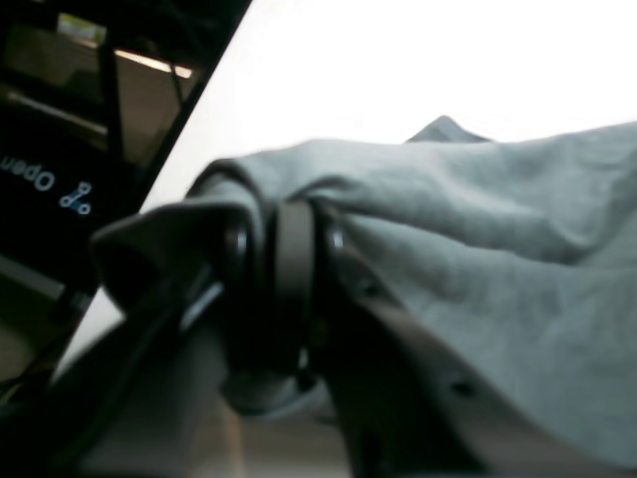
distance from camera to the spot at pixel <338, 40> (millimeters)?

It's about 389 mm away.

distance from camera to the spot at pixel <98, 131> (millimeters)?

Depth: 821 mm.

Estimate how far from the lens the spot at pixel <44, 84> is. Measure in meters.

It's 0.695 m away.

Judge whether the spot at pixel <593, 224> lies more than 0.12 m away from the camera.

yes

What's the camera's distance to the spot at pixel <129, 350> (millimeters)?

It's roughly 66 mm from the lens.

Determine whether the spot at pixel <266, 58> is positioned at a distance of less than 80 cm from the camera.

yes

